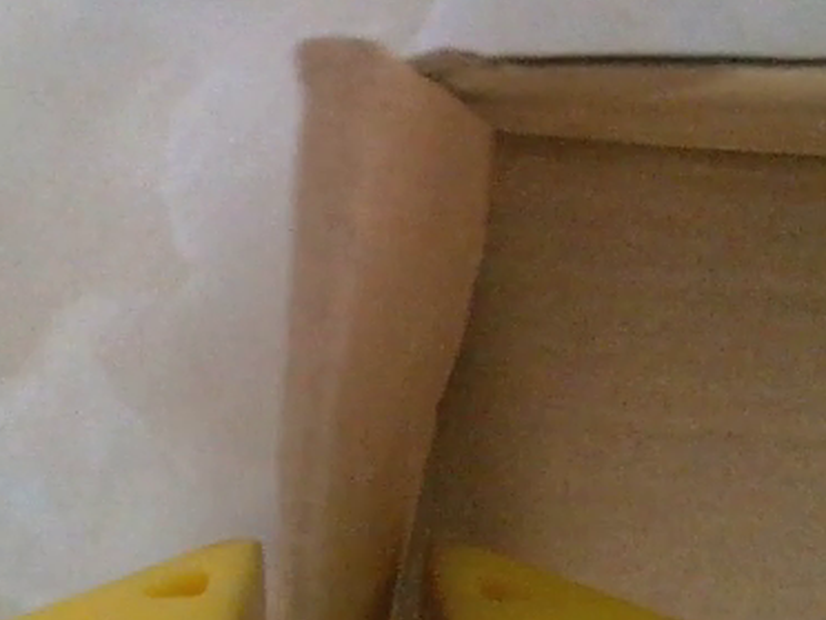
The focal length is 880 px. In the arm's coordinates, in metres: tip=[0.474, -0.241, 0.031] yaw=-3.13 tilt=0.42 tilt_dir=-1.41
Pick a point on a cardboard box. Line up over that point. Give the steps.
Cardboard box: pixel (713, 321)
Going straight down, the gripper lands at: (345, 572)
Offset right in the image ≈ 0.041 m
Offset up in the image ≈ 0.029 m
Image right, in the arm's axes = (cos(yaw), sin(yaw)) = (cos(-3.13), sin(-3.13)) = (-1.000, -0.012)
Image up, in the arm's axes = (-sin(yaw), cos(yaw)) = (0.012, -1.000)
Move = offset right × image right + offset up × image up = 0.041 × (-1.000, -0.012) + 0.029 × (0.012, -1.000) = (-0.041, -0.029) m
Target = tip + move = (0.474, -0.241) + (-0.041, -0.029) = (0.433, -0.270) m
Length of the move = √((-0.041)² + (-0.029)²) = 0.050 m
Already lined up (within 0.02 m)? 0.050 ≥ 0.02, so no
